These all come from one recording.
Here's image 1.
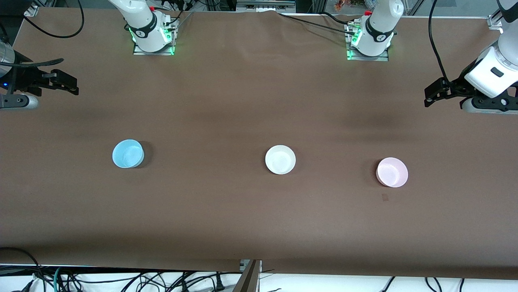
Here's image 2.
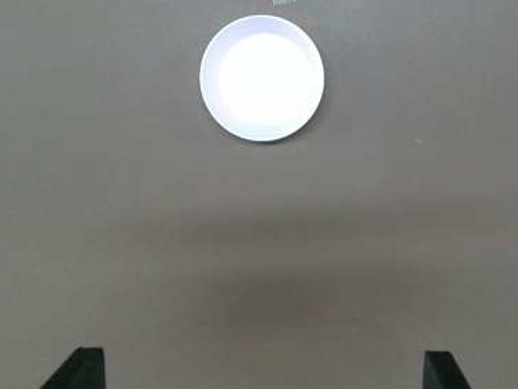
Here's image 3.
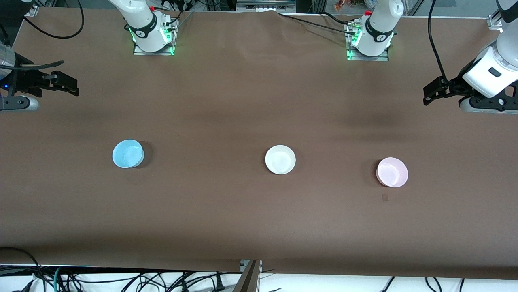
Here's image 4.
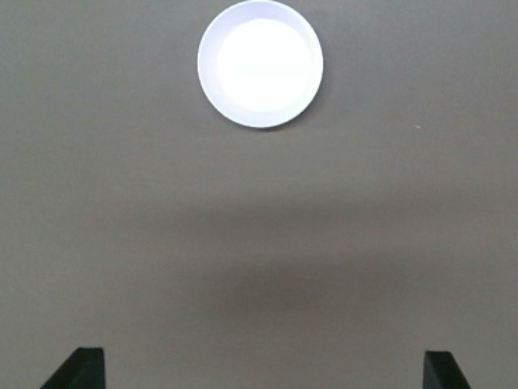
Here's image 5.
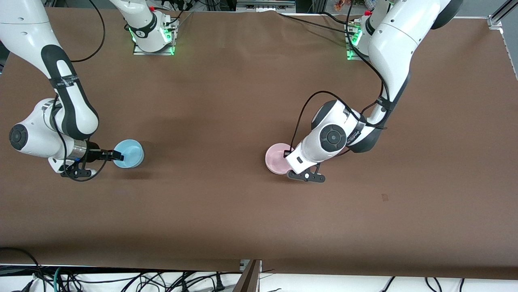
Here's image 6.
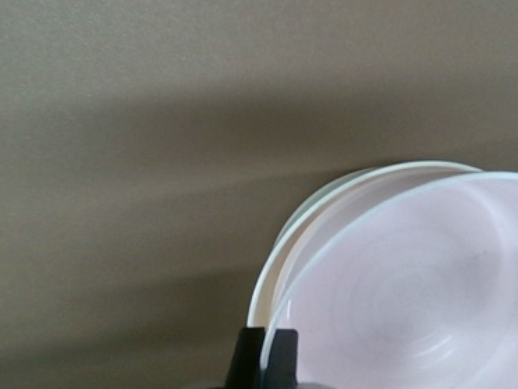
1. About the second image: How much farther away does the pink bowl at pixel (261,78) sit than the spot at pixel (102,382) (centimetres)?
My estimate is 39.0 centimeters.
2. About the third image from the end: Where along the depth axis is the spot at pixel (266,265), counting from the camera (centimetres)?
The spot at pixel (266,265) sits about 59.1 centimeters away.
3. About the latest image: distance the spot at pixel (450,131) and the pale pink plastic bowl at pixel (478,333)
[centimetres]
That's roughly 8.1 centimeters.
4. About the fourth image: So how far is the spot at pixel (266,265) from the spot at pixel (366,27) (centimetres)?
Straight line: 27.1 centimeters.
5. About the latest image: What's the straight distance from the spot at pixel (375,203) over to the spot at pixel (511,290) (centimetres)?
About 8.4 centimeters, straight-line.
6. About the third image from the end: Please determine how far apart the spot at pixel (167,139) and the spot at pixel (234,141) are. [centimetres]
It comes to 7.0 centimeters.
